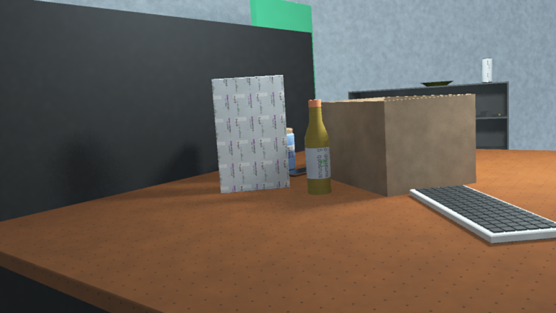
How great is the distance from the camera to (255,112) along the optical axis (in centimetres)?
121.1

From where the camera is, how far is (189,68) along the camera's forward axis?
1554 mm

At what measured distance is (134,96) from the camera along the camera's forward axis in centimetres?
139.0

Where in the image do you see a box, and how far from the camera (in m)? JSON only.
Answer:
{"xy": [251, 133], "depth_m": 1.216}

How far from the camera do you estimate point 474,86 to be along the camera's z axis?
8.842 ft

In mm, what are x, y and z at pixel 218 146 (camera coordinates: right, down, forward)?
(-155, -27, 1210)

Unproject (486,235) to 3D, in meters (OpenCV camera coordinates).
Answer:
(0.326, 0.124, 0.722)

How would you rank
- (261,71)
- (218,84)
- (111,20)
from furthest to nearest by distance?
(261,71), (111,20), (218,84)

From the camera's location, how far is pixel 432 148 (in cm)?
109.3

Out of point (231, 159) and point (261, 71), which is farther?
point (261, 71)

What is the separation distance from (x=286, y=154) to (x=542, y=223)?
0.647 metres

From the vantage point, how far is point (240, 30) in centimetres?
174.4

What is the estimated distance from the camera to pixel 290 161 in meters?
1.510

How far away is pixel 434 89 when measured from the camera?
9.175ft

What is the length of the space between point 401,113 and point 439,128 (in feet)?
0.368

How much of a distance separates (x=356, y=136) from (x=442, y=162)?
213 mm

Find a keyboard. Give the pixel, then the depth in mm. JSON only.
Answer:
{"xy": [486, 214], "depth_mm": 813}

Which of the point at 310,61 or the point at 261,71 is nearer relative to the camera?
the point at 261,71

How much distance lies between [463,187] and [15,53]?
1106 mm

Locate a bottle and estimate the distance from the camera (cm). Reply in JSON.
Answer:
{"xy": [317, 153], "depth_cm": 111.6}
